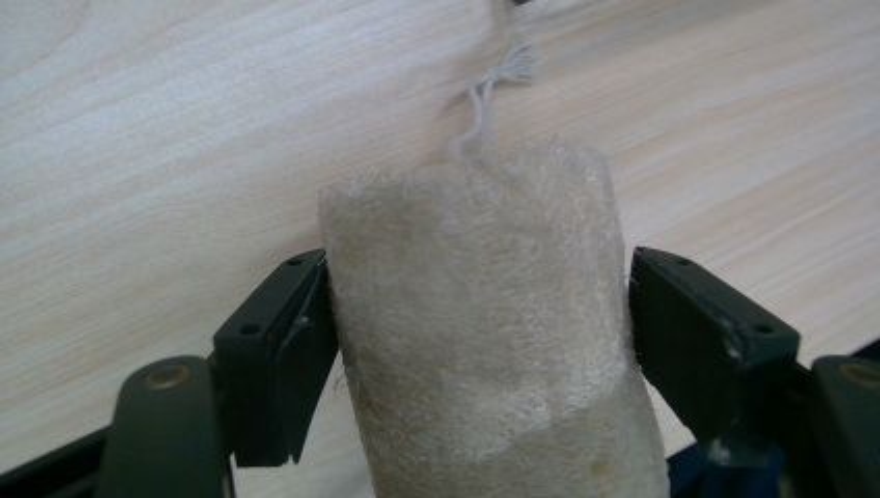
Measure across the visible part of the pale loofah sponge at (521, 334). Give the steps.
Real size ≈ 5.3 cm
Opposite edges: (347, 365), (625, 316)
Size in the image = sqrt((625 - 347)^2 + (365 - 316)^2) = 282 px
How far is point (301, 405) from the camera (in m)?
0.077
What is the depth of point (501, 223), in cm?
7.6
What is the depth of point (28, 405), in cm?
13.7
